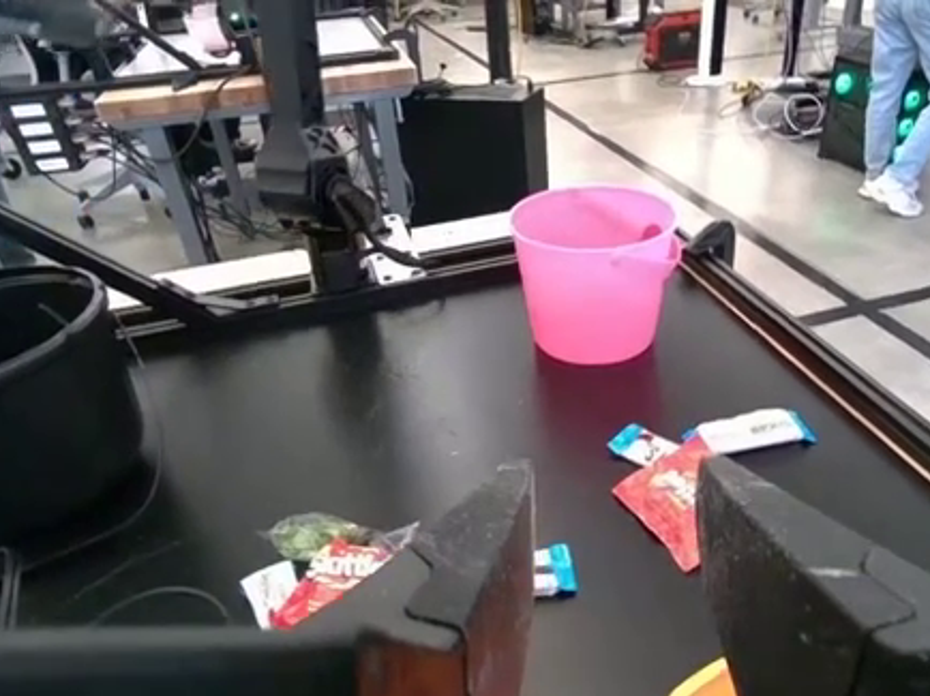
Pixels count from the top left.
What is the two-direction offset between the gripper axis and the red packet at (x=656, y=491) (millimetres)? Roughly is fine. You'd move 62 millimeters right and 179 millimeters down.
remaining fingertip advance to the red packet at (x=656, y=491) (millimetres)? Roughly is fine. 314 millimeters along the approach axis.
